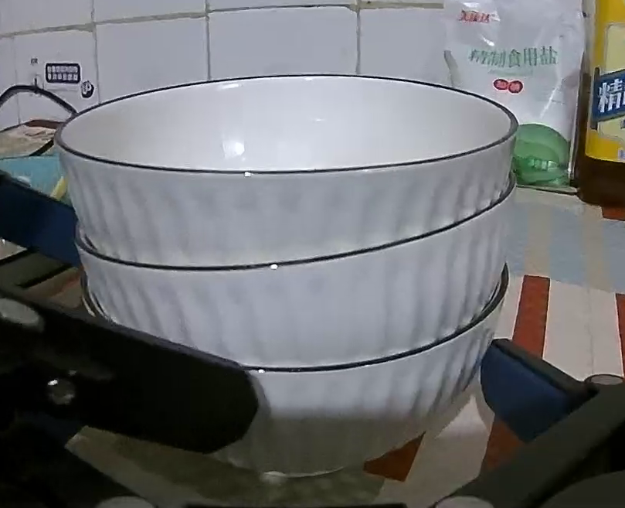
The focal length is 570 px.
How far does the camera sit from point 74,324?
0.274 ft

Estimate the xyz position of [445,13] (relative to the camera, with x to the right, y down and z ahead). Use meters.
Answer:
(0.107, -0.189, 0.422)

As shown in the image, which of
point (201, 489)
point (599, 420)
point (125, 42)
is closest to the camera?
point (599, 420)

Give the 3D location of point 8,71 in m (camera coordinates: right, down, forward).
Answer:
(-0.395, -0.233, 0.647)

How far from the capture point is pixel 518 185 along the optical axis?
1.332 feet

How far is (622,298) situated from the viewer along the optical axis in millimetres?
252

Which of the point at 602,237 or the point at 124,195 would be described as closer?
the point at 124,195

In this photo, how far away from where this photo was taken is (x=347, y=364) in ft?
0.346

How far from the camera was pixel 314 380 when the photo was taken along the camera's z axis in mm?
106

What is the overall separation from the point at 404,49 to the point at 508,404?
1.307 feet

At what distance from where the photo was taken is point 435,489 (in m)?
0.154

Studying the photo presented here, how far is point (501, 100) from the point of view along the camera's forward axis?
15.57 inches

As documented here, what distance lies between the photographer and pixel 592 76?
13.68 inches

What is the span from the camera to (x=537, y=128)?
0.381m

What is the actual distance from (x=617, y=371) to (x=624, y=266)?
10.5 centimetres

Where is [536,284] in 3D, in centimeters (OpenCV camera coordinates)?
(11.0, 1.6, 26.8)

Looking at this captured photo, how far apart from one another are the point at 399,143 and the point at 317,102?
31mm

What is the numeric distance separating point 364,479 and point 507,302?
12.5 centimetres

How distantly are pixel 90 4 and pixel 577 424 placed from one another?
2.074 ft

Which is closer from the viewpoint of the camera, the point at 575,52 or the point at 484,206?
the point at 484,206

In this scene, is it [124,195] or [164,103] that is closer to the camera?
[124,195]

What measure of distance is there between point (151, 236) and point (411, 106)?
10.6 centimetres

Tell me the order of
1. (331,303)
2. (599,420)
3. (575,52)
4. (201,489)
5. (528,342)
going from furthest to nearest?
(575,52) → (528,342) → (201,489) → (331,303) → (599,420)
